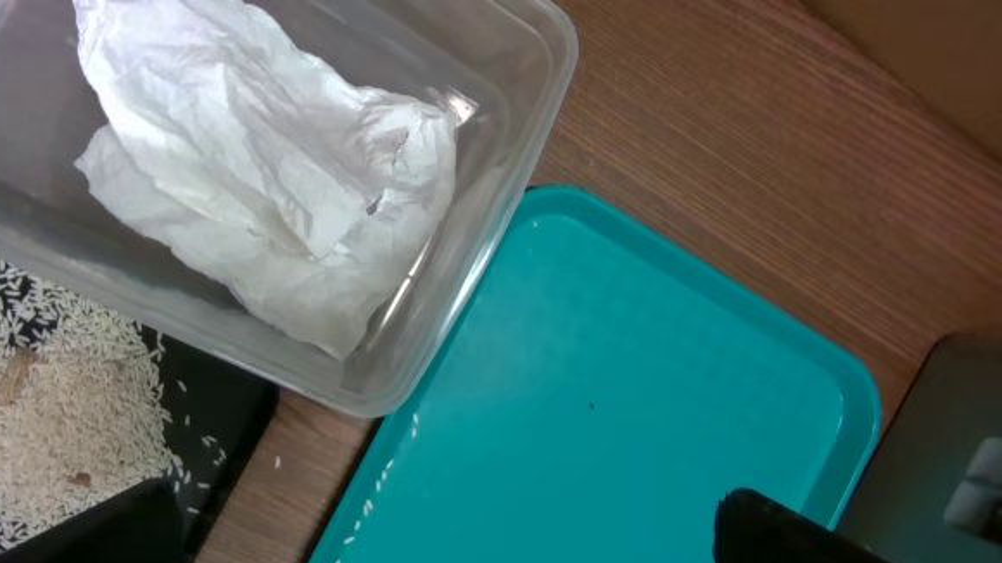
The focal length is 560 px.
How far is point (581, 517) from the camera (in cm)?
35.2
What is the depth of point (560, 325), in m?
0.343
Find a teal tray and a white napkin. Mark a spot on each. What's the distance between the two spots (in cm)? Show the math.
Teal tray: pixel (627, 394), depth ≈ 35.4 cm
White napkin: pixel (270, 166), depth ≈ 24.9 cm
Gap across the image ≈ 22.5 cm
Depth gap = 35.4 − 24.9 = 10.5 cm
Total distance = √(gap across the image² + depth gap²) = √(22.5² + 10.5²) = 24.8 cm
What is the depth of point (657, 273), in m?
0.354
